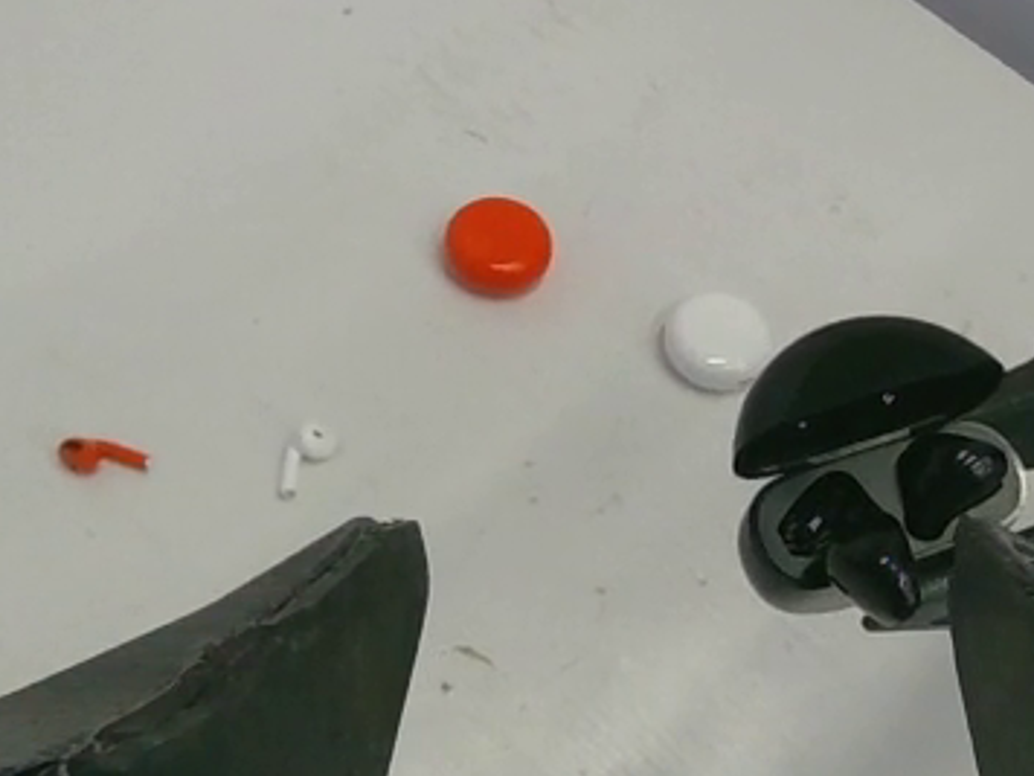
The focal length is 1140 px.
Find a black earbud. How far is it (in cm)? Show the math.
Location: (951, 472)
Endpoints: (904, 506), (987, 442)
Span in pixels = √((987 - 904)² + (506 - 442)²) = 105 px
True span ≈ 1.7 cm
Depth = focal length · true span / span in pixels = 1140 · 1.7 / 105 = 18.5 cm
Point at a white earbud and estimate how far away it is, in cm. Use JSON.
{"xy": [312, 443], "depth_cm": 45.7}
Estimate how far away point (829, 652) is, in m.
0.47
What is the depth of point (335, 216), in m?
0.52
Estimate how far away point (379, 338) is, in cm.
49.6
